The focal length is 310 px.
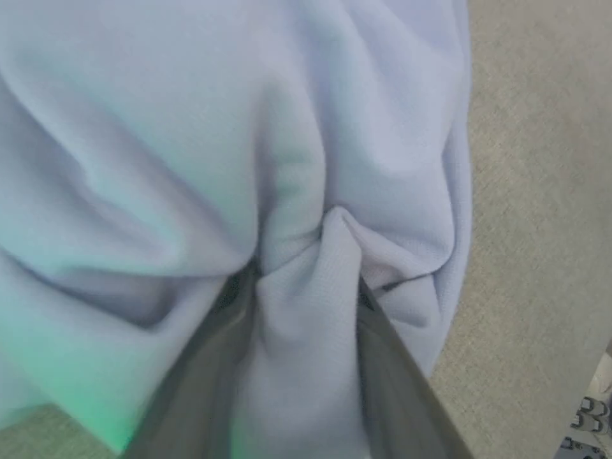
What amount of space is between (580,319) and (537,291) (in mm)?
39

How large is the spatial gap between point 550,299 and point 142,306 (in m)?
0.203

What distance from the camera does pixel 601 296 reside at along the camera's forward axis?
0.626 ft

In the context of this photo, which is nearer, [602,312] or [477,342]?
[477,342]

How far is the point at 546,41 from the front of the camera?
8.98 inches

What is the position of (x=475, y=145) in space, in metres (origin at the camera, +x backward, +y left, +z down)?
(-0.177, -0.096, -0.048)

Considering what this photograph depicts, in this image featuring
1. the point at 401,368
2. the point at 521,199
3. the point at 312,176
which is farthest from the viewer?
the point at 521,199

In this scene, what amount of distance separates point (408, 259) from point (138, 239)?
82mm

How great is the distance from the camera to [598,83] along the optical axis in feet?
0.779

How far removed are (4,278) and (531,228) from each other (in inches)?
9.00

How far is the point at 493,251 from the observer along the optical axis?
166 millimetres

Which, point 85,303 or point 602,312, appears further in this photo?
point 602,312

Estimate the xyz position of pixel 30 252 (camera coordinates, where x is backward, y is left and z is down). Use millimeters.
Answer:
(-75, 67, 6)

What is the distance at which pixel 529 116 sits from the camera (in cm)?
20.0

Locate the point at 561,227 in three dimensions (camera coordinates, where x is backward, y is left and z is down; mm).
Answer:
(-189, -155, -1)

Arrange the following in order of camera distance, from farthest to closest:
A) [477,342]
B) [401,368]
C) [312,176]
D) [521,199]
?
[521,199] → [477,342] → [312,176] → [401,368]

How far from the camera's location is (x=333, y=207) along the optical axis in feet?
0.342

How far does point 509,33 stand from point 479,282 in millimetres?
185

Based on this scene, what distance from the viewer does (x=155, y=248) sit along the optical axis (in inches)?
3.03

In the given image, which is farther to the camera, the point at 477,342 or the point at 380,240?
the point at 477,342

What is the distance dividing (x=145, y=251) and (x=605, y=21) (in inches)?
16.43

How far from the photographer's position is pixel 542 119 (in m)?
0.204

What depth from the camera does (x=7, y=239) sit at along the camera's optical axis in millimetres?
74
